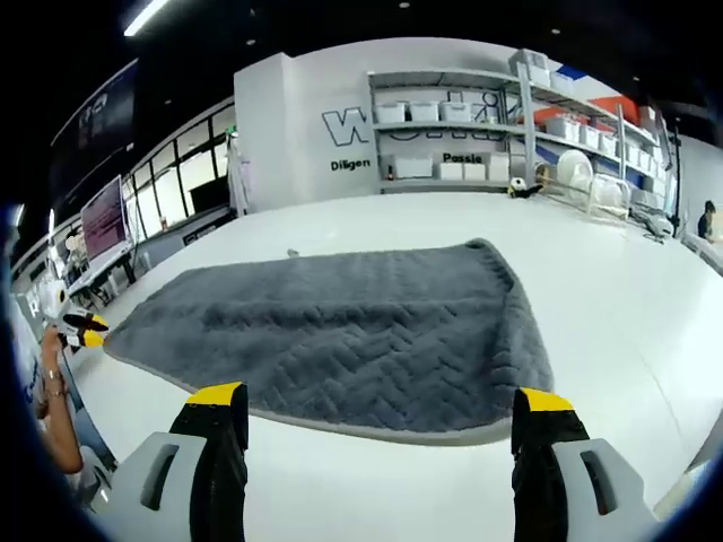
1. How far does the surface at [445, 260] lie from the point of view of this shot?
~35.6 cm.
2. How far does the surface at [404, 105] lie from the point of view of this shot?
~183.4 cm.
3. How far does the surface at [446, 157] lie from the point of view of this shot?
~236.1 cm.
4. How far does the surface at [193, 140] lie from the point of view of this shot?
~269.2 cm.
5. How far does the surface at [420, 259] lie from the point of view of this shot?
~36.5 cm.
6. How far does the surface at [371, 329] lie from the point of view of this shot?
~23.9 cm.
